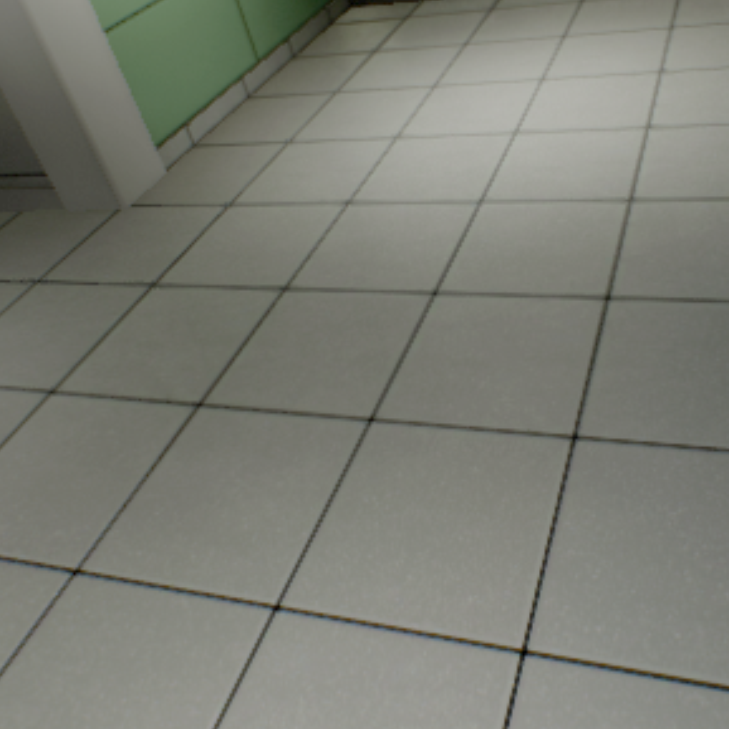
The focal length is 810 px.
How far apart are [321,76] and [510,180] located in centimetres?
164

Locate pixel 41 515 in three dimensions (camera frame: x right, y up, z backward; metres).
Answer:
(-0.74, -0.34, -2.08)

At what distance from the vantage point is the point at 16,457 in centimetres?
228

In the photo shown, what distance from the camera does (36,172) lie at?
3.37 meters

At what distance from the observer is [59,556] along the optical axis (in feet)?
6.45

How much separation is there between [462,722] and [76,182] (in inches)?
103

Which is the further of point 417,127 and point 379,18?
point 379,18

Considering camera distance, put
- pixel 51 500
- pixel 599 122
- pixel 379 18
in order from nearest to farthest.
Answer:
pixel 51 500 → pixel 599 122 → pixel 379 18

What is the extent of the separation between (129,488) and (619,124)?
2032 mm

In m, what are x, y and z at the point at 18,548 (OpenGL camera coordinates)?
(-0.76, -0.40, -2.02)

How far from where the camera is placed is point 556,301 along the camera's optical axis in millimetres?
2151

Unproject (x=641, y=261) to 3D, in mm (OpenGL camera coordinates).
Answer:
(790, 296, -2179)

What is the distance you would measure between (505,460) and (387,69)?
2618 mm

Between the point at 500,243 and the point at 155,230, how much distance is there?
4.46 ft

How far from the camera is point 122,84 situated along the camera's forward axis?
3.20m

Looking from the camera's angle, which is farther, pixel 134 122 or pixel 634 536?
pixel 134 122

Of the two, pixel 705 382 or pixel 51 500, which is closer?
pixel 705 382

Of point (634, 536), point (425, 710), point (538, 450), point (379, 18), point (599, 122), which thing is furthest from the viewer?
point (379, 18)

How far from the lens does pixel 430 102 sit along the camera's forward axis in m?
3.38

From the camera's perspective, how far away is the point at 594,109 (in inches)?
116

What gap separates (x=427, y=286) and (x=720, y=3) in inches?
92.9

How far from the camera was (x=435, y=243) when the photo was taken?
2.53 metres

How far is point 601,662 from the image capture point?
1410 millimetres
